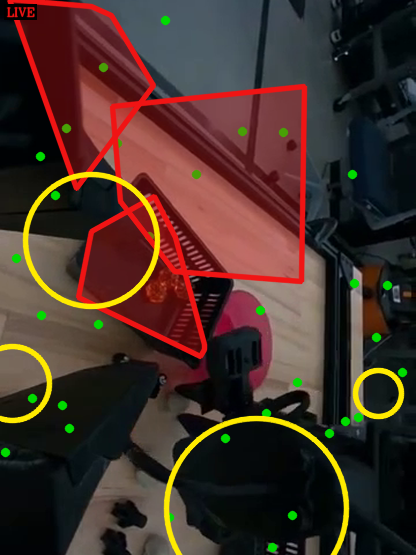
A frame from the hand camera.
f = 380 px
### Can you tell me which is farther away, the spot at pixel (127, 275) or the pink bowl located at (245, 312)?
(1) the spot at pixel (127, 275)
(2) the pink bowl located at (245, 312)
2

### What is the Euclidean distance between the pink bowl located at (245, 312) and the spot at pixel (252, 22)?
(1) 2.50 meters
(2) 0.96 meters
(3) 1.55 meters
1

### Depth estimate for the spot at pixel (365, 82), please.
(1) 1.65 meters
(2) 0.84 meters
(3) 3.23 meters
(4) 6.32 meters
3

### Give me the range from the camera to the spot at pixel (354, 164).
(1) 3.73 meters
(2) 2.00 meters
2

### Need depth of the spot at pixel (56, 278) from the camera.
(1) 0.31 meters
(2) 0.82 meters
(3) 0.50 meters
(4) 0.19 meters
1

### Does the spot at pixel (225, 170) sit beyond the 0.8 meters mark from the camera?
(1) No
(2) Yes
1

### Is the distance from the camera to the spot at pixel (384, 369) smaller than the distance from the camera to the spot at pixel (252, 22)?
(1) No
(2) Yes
1

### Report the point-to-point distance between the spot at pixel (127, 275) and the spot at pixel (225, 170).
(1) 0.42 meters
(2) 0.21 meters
2

